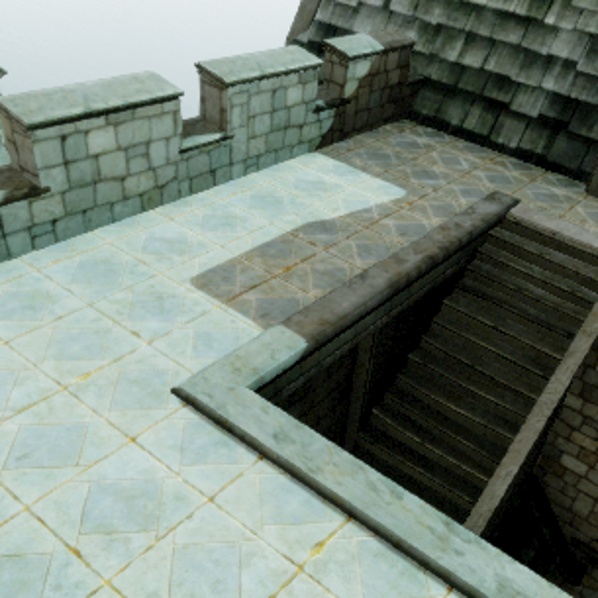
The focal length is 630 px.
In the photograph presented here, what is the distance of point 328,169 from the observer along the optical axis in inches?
469

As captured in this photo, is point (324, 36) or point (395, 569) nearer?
point (395, 569)

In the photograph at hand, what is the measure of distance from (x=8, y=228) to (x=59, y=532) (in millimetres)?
4540

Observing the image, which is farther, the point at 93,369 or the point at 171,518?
the point at 93,369

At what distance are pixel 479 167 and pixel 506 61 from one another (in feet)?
9.07

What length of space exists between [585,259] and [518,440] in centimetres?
343

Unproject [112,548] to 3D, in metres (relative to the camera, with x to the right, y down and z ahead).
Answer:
(-1.50, 2.05, 5.15)

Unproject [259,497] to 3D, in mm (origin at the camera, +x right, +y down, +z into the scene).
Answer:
(-336, 1810, 5627)

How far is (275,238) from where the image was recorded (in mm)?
9616

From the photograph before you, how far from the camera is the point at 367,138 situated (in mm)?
13455

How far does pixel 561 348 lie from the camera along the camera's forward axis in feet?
32.3

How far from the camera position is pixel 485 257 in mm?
10976

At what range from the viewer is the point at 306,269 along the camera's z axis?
8937 millimetres

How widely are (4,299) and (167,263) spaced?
6.55 ft

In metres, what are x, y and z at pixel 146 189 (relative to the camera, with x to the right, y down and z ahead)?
(-2.21, -1.59, 9.84)

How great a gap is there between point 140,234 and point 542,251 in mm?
6561

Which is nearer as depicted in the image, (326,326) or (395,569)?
(395,569)

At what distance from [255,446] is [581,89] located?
423 inches

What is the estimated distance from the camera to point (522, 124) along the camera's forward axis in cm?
1328

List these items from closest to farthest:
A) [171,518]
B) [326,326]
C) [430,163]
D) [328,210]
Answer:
[171,518] < [326,326] < [328,210] < [430,163]

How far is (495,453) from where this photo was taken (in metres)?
9.36

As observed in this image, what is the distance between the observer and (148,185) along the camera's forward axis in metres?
9.83

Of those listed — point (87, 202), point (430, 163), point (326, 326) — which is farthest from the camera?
point (430, 163)
